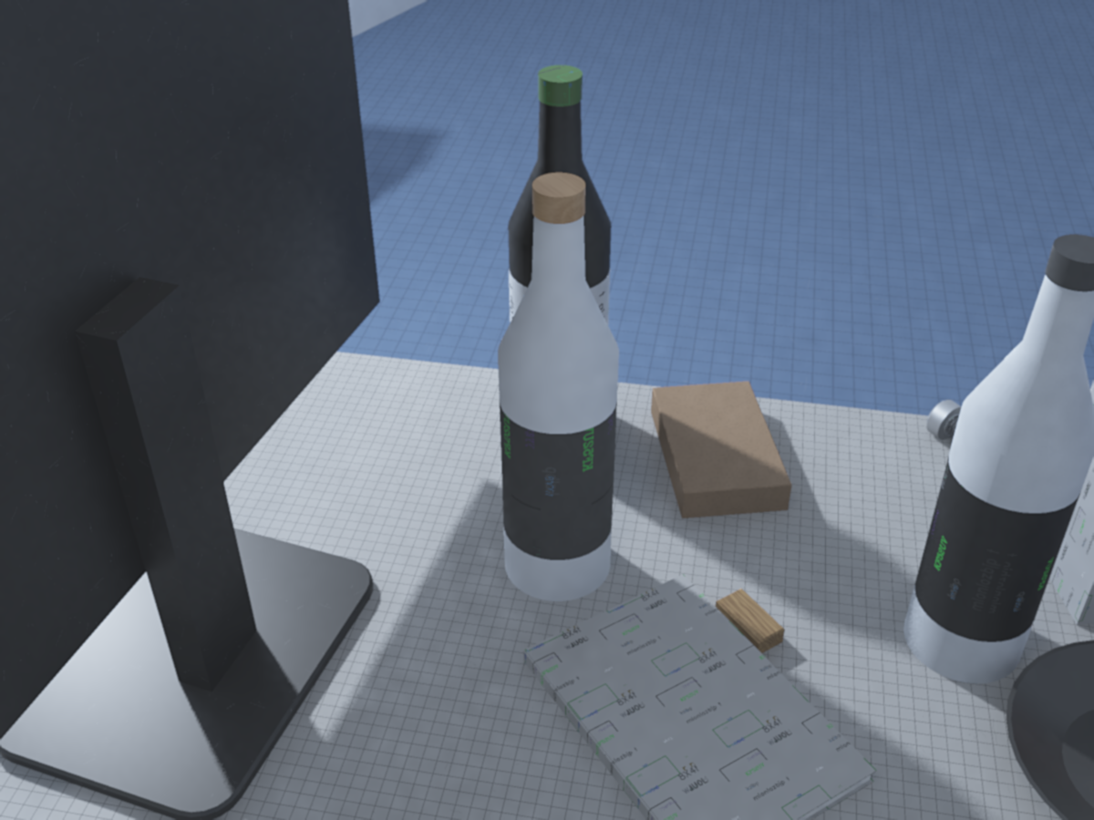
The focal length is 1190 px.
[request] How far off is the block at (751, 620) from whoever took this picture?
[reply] 79.7 cm or so.
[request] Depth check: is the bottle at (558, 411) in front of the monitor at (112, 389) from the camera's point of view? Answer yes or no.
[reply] no
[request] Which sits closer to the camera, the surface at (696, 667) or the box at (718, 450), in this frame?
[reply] The surface at (696, 667) is closer to the camera.
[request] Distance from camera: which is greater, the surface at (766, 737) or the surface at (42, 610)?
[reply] I'd go with the surface at (766, 737).
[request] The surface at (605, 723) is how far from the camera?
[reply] Somewhere near 73.5 cm.
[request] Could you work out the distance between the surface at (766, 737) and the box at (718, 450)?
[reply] About 25.5 cm apart.
